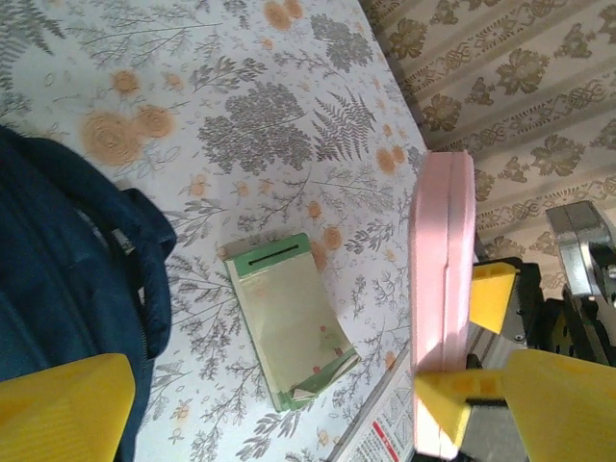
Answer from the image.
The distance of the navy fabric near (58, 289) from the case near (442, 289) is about 199mm.
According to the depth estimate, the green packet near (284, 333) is 340mm from the camera.
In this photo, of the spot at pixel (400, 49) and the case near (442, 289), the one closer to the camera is the case near (442, 289).
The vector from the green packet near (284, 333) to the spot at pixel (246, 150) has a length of 185mm.
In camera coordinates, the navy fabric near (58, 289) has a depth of 195mm.
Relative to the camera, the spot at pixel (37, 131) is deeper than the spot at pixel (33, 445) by 201mm.
